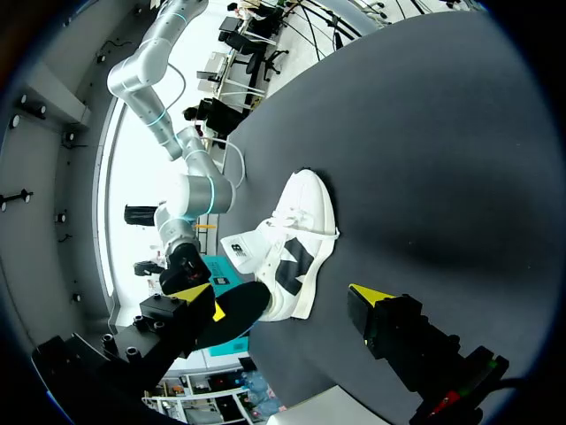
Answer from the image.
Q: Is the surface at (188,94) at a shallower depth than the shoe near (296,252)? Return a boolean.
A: false
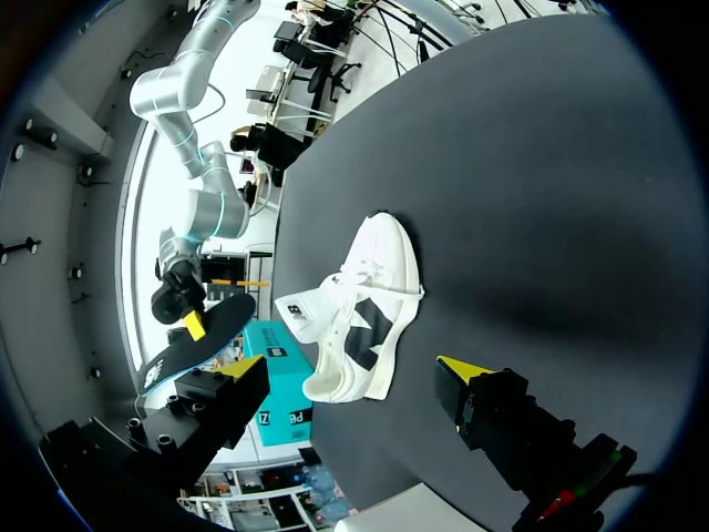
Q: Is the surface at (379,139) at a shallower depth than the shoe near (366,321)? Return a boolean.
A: false
